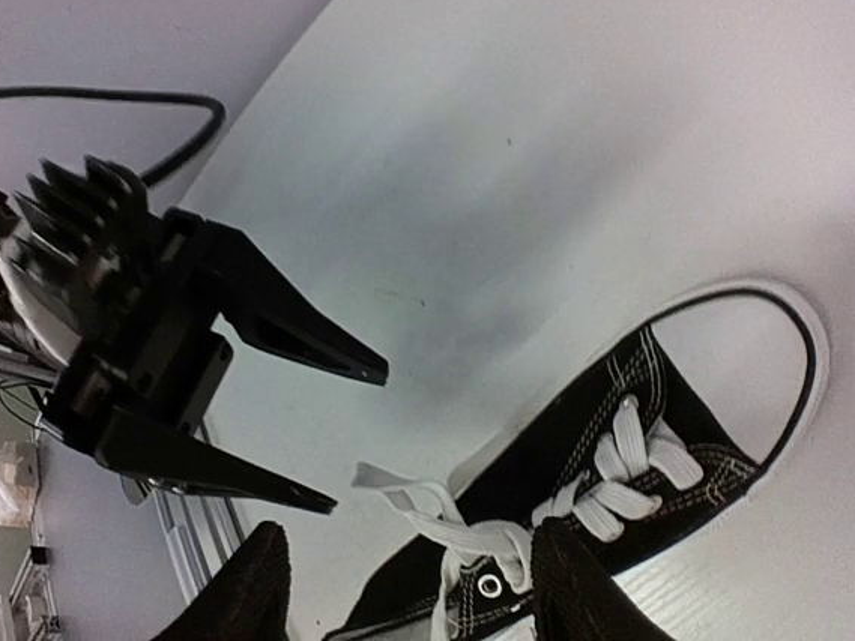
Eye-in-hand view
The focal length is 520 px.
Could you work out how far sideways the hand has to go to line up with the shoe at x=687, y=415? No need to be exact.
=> My estimate is 10 cm to the right.
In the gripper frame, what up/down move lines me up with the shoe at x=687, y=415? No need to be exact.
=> Go 3 cm down.
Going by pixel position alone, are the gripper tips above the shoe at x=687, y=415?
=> No.
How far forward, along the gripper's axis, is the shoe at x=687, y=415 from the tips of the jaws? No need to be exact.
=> Roughly 6 cm.
